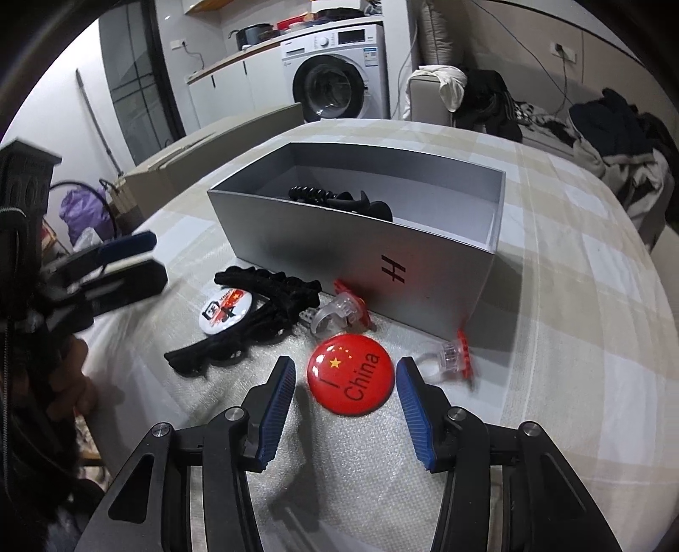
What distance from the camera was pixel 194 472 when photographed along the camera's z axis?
9.4 centimetres

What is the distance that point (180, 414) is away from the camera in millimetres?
117

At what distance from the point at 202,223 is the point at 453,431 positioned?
0.295 metres

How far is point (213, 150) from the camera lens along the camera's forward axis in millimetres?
420

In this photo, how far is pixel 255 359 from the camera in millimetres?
139

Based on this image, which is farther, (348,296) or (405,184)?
(405,184)

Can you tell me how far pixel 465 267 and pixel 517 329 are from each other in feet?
0.229

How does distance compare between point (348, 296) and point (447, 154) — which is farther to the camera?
point (447, 154)

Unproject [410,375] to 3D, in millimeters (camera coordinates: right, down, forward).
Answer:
(26, 33, 102)

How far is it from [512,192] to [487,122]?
875 mm

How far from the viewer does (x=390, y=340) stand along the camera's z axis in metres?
0.140

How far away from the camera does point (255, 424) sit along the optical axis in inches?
2.80

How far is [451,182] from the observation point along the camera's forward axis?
163 mm

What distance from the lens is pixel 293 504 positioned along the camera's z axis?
87mm

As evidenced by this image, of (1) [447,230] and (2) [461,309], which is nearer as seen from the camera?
(2) [461,309]

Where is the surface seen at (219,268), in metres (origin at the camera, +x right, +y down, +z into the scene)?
(-0.105, -0.021, 0.196)

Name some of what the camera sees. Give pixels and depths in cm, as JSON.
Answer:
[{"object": "open grey box", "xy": [340, 251], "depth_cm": 13.0}, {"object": "black hair clip", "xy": [263, 323], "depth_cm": 14.1}, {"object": "white badge", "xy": [224, 313], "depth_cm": 15.4}]

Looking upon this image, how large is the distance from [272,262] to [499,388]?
0.519 feet
